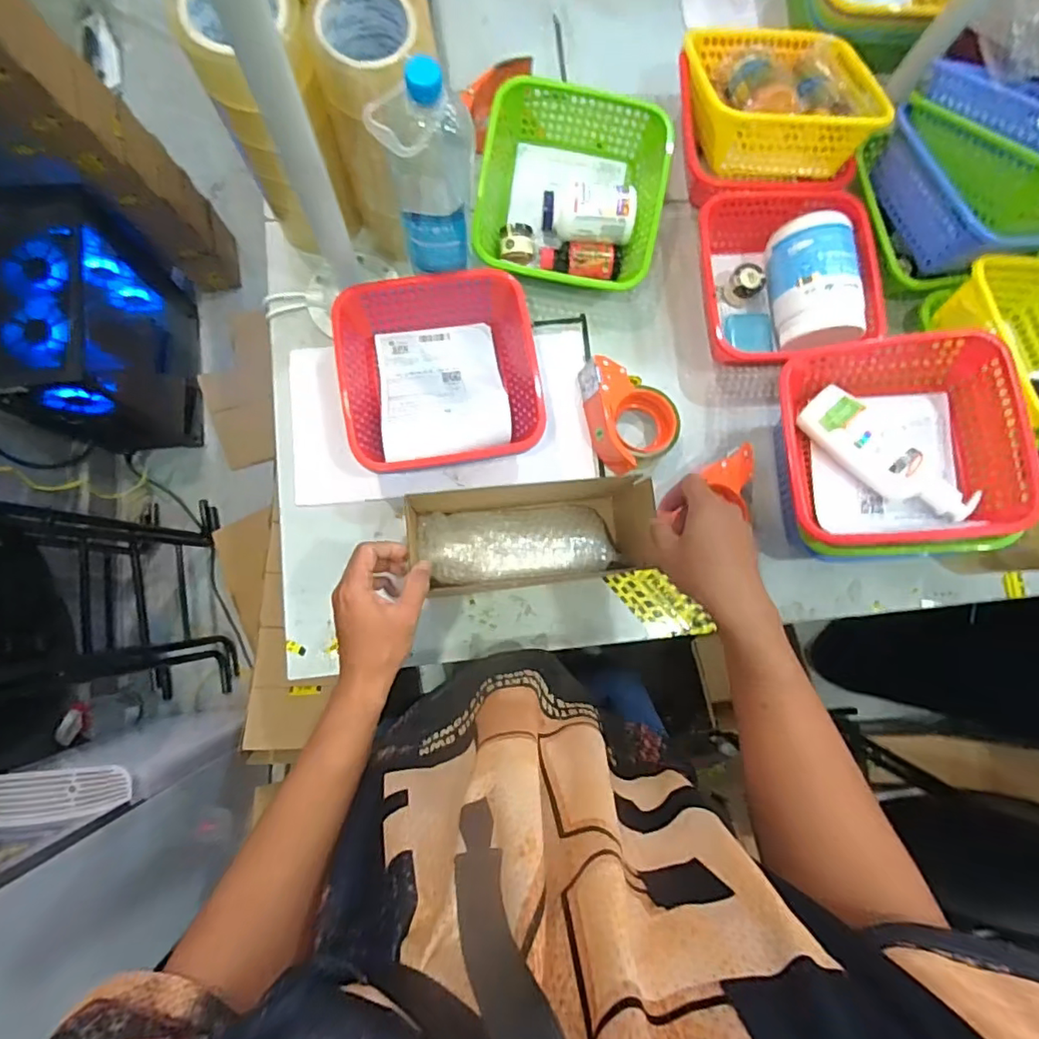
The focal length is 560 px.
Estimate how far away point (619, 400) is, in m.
0.70
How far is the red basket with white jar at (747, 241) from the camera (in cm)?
74.6
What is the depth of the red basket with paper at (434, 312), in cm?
70.0
